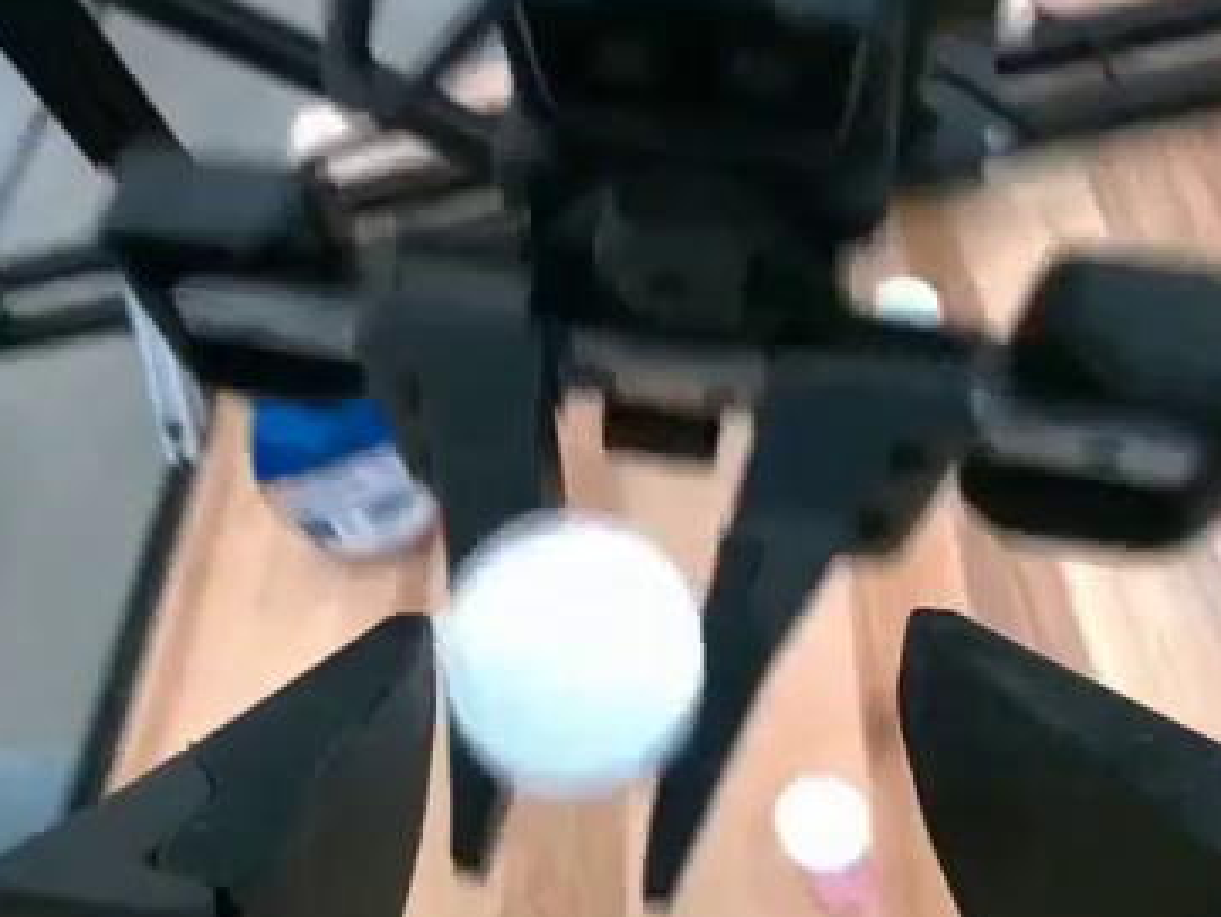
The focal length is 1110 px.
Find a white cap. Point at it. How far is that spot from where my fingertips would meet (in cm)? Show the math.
Where the fingertips would meet: pixel (678, 663), depth ~ 10.9 cm
White cap: pixel (823, 820), depth ~ 31.9 cm
Ahead = object depth - fingertip depth = 31.9 - 10.9 = 21.0 cm
Right of the fingertips ~ 6.3 cm
Down from the fingertips ~ 8.1 cm
Straight-line distance = sqrt(ahead**2 + right**2 + down**2) = sqrt(21.0**2 + 6.3**2 + 8.1**2) = 23.4 cm
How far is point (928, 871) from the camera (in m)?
0.361
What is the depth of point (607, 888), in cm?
38.8
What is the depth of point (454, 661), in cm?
11.4
